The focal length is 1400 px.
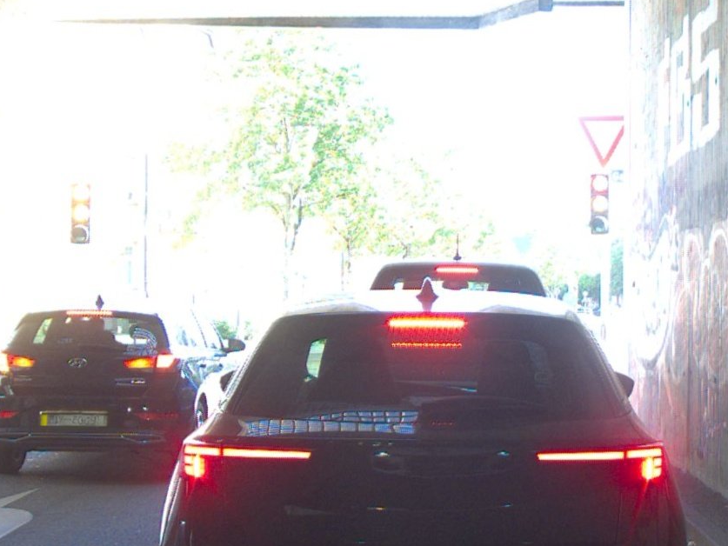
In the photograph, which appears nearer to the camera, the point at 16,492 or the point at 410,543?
the point at 410,543

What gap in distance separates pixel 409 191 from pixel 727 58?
188ft

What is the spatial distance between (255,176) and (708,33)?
4384 cm

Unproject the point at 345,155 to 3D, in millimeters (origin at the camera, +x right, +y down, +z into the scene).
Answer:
(-721, -4520, 56814)

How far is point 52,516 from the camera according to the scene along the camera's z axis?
9.91 metres

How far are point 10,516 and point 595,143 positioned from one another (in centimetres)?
1162

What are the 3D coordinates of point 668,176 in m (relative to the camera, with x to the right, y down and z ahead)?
(2.87, -0.87, 13.08)

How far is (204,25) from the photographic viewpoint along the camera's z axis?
17.8m

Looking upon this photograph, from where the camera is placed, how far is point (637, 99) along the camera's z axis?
15.1 meters

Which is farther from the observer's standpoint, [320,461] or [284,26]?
[284,26]

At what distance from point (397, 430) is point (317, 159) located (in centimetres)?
5597

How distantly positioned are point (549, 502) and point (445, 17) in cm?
1384

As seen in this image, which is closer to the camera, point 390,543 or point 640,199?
point 390,543

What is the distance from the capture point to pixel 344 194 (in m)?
61.5

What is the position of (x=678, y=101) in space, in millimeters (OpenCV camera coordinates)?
(2834, -1478, 12492)

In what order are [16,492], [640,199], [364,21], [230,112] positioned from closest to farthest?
1. [16,492]
2. [640,199]
3. [364,21]
4. [230,112]

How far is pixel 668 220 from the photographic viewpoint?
1316 cm

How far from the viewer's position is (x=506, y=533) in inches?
170

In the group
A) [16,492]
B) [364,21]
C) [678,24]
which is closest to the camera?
[16,492]

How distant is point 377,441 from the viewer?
428 cm

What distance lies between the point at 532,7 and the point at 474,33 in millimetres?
1306

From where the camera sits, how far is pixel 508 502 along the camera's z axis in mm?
4251

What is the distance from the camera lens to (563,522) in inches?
171
